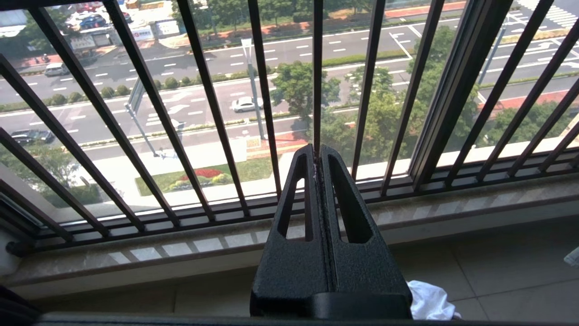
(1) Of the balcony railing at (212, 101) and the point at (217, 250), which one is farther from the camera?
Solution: point at (217, 250)
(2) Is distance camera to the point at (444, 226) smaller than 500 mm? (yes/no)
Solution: No.
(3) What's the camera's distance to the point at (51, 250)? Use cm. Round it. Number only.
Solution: 111
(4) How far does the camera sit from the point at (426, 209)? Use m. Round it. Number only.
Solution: 1.14
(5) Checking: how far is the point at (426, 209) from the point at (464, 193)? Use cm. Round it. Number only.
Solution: 18
